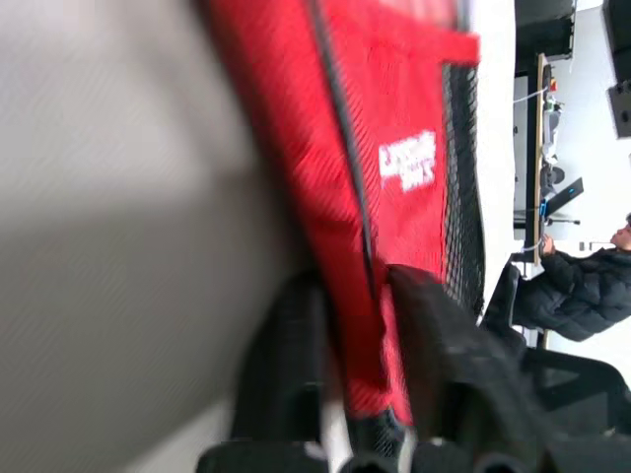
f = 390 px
Query: Seen from the camera, which is farther off, point (424, 72) or point (134, 73)?
Result: Point (424, 72)
Query: Please report the distance between the lens and point (153, 142).
Result: Around 7.0 cm
Query: Using depth, how far is point (153, 142) from point (424, 72)?
Result: Around 10.6 cm
